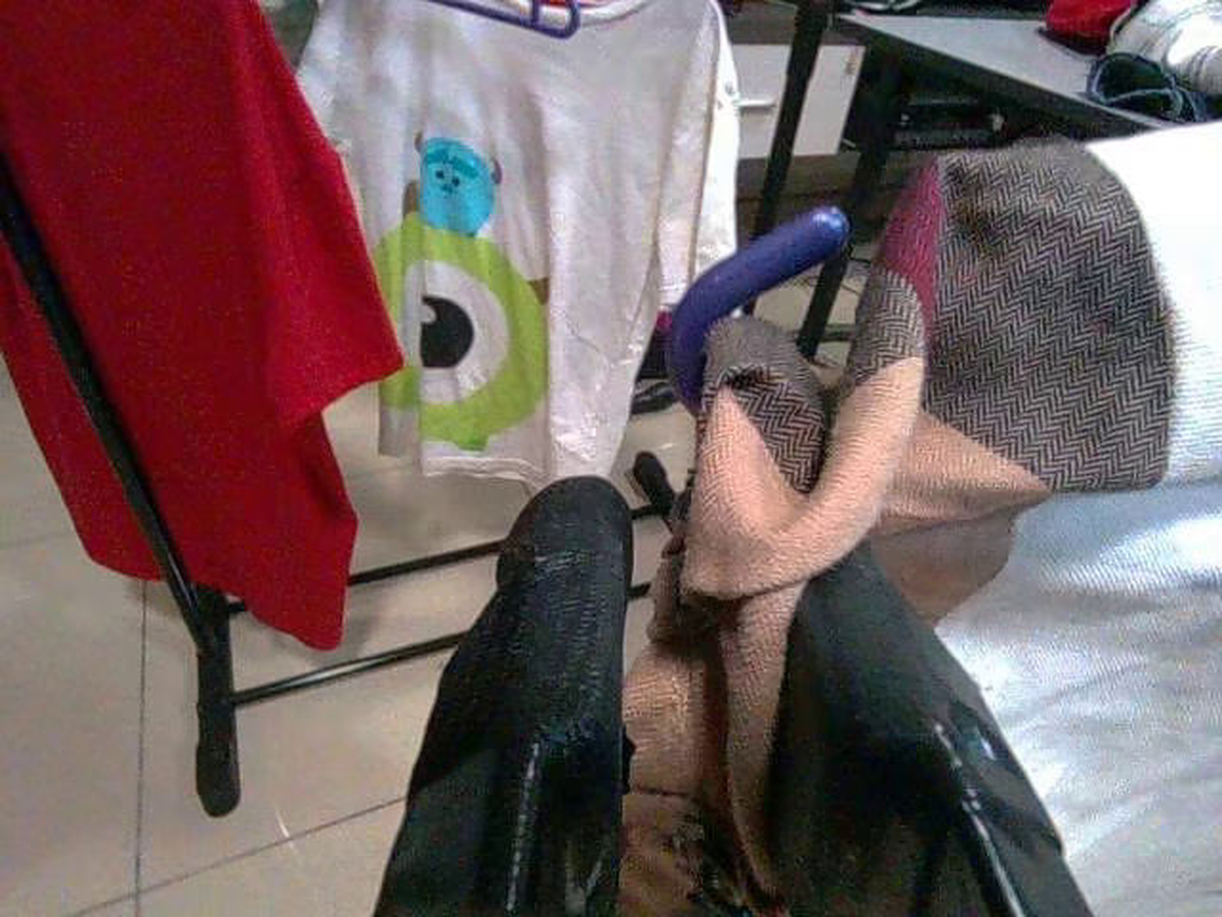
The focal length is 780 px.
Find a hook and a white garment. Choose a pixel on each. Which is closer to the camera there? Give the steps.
Hook: pixel (808, 239), depth ≈ 8.9 cm
White garment: pixel (587, 148), depth ≈ 63.2 cm
Depths: 8.9 < 63.2
Closer: hook
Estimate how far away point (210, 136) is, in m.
0.455
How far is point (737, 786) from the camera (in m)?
0.072
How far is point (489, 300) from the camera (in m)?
0.741
